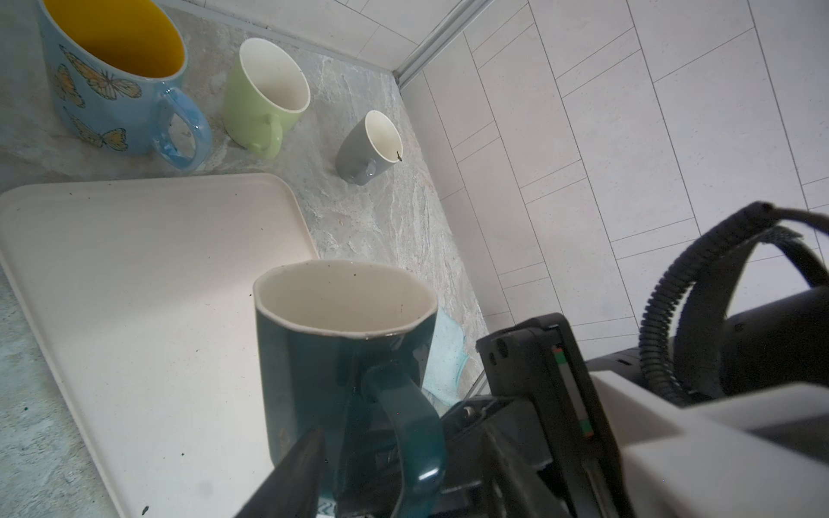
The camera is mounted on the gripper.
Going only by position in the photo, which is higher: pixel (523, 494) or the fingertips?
the fingertips

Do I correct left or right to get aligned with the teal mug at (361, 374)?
left

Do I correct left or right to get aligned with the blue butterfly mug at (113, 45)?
left

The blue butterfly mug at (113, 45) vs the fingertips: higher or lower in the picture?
higher

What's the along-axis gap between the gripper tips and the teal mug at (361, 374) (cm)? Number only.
2.0

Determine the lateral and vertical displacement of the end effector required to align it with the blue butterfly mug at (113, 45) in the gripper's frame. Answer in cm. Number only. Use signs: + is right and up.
-25.3, 14.5

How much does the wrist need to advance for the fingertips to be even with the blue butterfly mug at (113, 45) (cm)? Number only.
26.2

